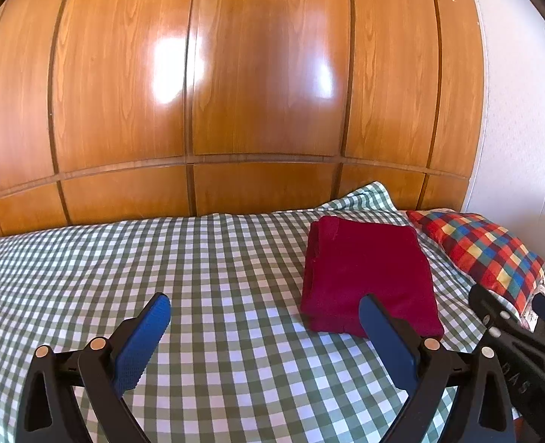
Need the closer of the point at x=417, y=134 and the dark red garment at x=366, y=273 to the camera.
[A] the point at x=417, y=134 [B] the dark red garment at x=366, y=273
B

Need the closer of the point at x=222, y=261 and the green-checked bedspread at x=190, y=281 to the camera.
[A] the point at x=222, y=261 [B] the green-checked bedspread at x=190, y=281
B

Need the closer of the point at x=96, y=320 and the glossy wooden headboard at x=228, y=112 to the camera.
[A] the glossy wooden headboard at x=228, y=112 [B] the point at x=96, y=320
B

